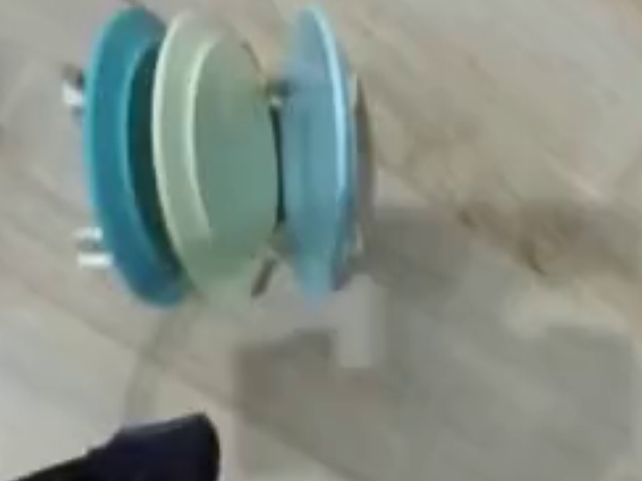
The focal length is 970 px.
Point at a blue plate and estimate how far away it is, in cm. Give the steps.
Position in the image: (122, 56)
Edge pixels: (117, 18), (143, 300)
Apparent span = √((143 - 117)² + (300 - 18)²) = 283 px
Real span ≈ 10.1 cm
Distance from the camera = focal length × real span / apparent span = 970 × 10.1 / 283 = 34.6 cm
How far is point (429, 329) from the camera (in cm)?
47.1
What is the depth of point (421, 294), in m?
0.467
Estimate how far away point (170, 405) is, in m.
0.454
